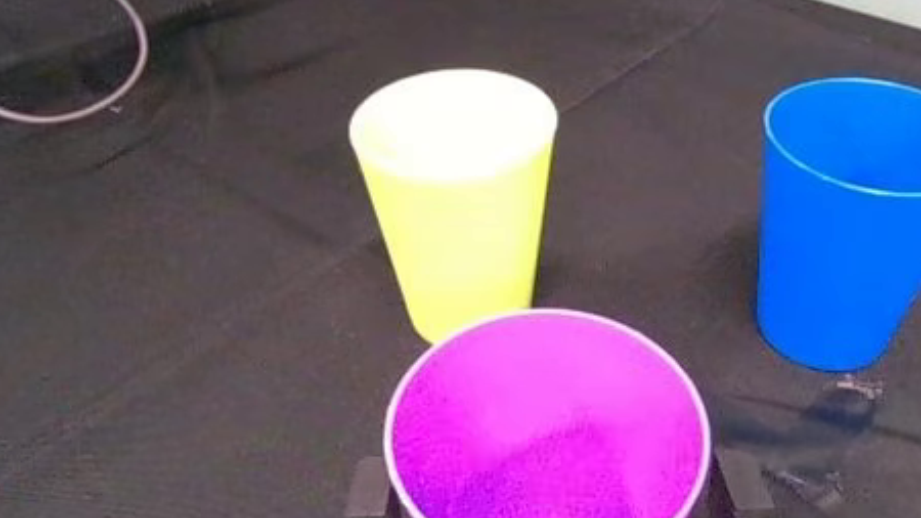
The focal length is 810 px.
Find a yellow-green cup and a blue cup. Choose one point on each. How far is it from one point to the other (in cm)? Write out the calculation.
Yellow-green cup: at (451, 146), depth ≈ 28.0 cm
Blue cup: at (874, 166), depth ≈ 27.4 cm
Gap in the image plane ≈ 14.5 cm
Depth gap = 28.0 − 27.4 = 0.6 cm
Straight-line distance = √(gap in the image plane² + depth gap²) = √(14.5² + 0.6²) = 14.5 cm
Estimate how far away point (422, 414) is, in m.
0.178
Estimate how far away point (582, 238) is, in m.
0.333
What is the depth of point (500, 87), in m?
0.268
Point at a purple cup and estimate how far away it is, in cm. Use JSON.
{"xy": [547, 435], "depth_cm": 20.6}
